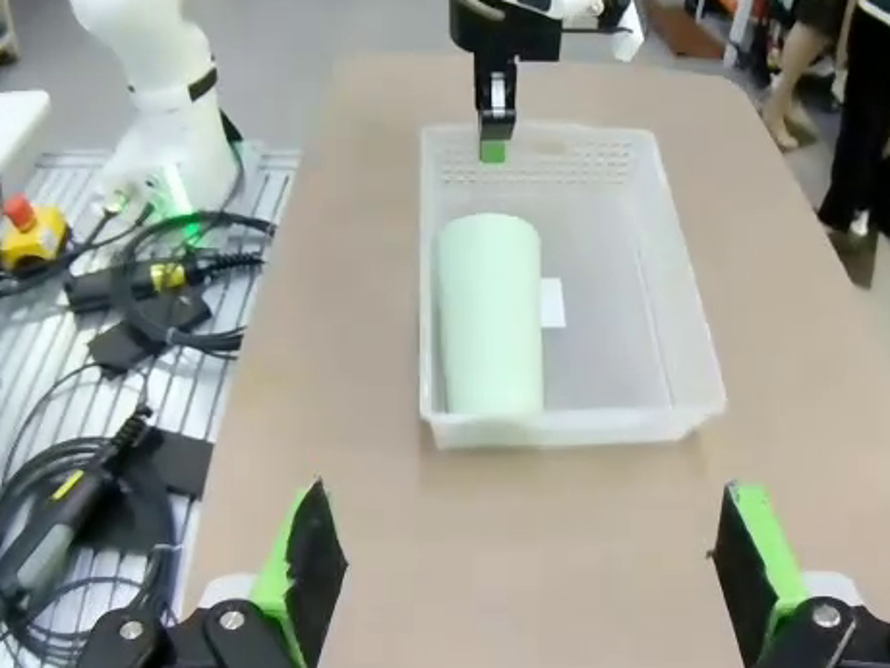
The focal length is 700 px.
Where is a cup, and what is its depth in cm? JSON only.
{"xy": [490, 310], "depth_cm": 48.9}
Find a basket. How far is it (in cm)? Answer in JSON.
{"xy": [678, 320], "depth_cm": 55.9}
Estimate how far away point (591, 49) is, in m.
2.892
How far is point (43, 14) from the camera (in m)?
2.834
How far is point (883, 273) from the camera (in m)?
2.069
